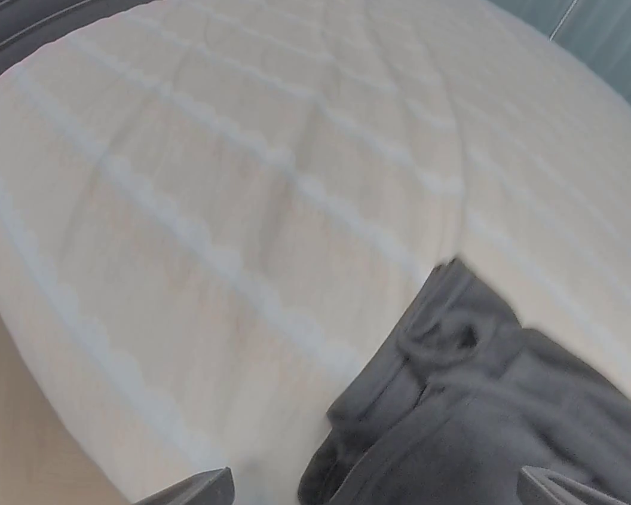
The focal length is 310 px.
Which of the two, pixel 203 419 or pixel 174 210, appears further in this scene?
pixel 174 210

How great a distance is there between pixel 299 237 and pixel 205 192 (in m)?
0.068

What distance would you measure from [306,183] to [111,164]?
139 mm

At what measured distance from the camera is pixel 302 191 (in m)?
0.209

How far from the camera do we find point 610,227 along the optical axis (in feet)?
0.851

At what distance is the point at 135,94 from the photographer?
0.253 metres

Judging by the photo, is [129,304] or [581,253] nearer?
[129,304]

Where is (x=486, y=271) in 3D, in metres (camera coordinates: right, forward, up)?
(0.117, 0.194, -0.009)

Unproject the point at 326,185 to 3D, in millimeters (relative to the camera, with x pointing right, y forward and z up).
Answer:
(7, 215, 46)

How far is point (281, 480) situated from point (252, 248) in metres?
0.122

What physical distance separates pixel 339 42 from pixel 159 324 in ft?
1.214

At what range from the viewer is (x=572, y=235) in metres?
0.235

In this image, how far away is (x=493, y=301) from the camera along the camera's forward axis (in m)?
0.172

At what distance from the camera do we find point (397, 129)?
262 millimetres

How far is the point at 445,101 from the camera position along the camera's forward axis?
306 millimetres

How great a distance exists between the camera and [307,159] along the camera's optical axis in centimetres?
22.5

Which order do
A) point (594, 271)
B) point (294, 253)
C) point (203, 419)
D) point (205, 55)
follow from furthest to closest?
point (205, 55) → point (594, 271) → point (294, 253) → point (203, 419)

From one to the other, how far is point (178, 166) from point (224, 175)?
3.4 centimetres

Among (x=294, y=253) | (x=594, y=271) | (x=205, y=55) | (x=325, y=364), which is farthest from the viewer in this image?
(x=205, y=55)

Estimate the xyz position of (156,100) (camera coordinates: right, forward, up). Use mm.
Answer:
(-135, 250, 131)

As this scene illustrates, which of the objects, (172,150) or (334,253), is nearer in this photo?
(334,253)

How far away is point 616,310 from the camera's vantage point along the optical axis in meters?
0.196

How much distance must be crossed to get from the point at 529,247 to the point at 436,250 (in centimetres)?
9.2
